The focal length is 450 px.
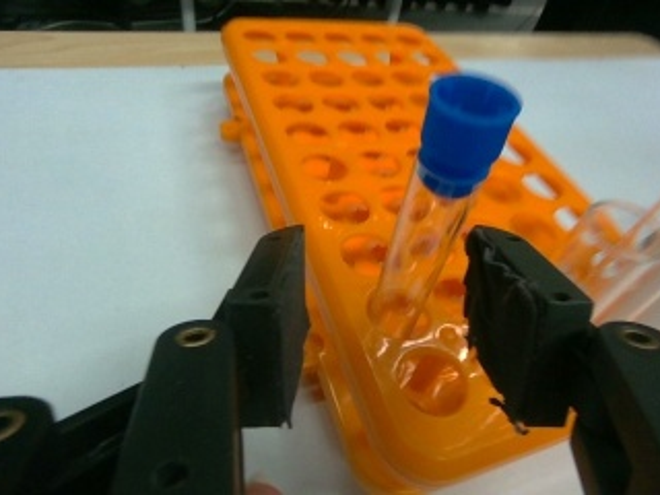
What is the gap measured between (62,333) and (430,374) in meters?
0.130

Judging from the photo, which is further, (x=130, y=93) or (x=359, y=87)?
(x=130, y=93)

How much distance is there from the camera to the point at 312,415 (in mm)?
155

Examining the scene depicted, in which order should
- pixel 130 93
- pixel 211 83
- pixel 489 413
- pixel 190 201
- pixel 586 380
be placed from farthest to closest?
pixel 211 83 → pixel 130 93 → pixel 190 201 → pixel 489 413 → pixel 586 380

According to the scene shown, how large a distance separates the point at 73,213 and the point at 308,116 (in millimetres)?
112

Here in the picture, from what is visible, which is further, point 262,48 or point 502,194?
point 262,48

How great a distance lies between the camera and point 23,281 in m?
0.175

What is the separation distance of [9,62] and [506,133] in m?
0.348

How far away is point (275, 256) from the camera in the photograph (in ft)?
0.291

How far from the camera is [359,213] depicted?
0.523ft

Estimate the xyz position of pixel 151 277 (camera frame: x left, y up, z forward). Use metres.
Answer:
(0.072, -0.012, 0.185)

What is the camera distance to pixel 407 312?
0.393 feet

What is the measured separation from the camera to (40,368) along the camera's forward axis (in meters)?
0.154

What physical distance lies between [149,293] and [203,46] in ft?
0.842

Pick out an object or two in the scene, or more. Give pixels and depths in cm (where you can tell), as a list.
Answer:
- orange rack (343, 155): 17.7 cm
- clear blue-capped tube (436, 217)

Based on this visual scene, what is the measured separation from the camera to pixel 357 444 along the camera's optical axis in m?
0.129

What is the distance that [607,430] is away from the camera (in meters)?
0.064

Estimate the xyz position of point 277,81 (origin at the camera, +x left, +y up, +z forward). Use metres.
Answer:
(0.025, 0.080, 0.217)
